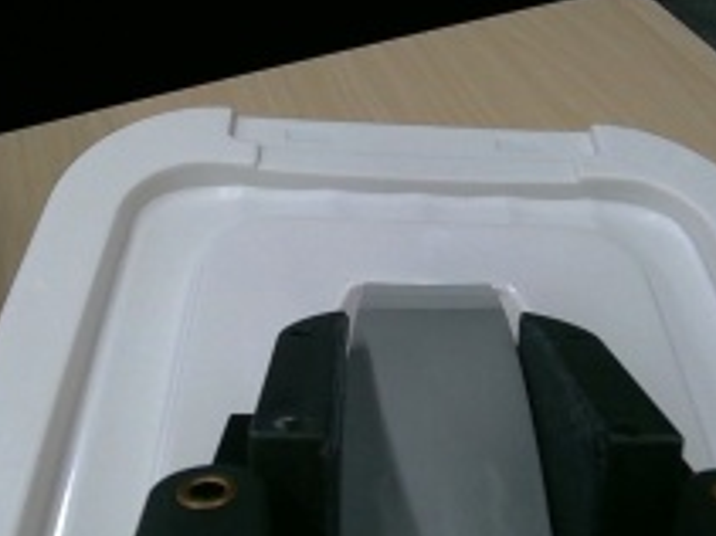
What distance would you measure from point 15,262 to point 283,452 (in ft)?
1.20

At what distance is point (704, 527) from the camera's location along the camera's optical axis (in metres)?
0.06

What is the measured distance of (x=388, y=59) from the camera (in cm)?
50.0

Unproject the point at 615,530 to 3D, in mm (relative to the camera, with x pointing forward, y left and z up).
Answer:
(67, -24, -24)

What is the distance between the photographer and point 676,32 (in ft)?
1.68

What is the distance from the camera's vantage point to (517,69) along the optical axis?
0.49 meters

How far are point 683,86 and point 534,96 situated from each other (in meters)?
0.10

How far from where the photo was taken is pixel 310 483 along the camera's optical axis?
0.07 metres

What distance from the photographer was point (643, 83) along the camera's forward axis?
473mm

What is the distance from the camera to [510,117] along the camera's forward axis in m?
0.46

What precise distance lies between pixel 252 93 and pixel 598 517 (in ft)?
1.45

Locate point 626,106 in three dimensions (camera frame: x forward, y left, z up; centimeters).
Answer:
(45.8, -16.4, 9.8)

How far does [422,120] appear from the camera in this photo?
1.493 feet

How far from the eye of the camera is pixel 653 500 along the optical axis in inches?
2.61

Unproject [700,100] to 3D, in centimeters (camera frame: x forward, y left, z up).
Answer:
(46.1, -21.2, 10.3)
